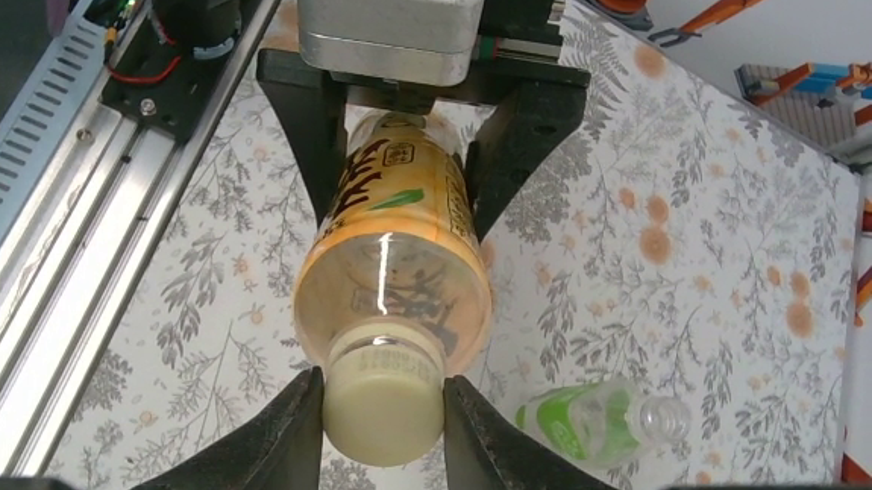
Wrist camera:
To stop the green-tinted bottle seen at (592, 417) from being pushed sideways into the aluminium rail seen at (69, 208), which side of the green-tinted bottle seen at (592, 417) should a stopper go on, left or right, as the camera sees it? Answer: left
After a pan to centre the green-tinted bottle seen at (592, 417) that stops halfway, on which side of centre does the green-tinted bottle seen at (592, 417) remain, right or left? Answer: right
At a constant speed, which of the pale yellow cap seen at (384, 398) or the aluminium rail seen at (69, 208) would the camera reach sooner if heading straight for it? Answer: the pale yellow cap
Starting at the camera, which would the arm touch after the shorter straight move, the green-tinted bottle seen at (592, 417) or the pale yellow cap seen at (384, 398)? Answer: the pale yellow cap
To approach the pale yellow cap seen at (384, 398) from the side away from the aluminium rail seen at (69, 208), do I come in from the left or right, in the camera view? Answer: right
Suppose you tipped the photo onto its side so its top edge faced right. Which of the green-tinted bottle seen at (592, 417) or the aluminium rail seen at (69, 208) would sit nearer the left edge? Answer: the green-tinted bottle
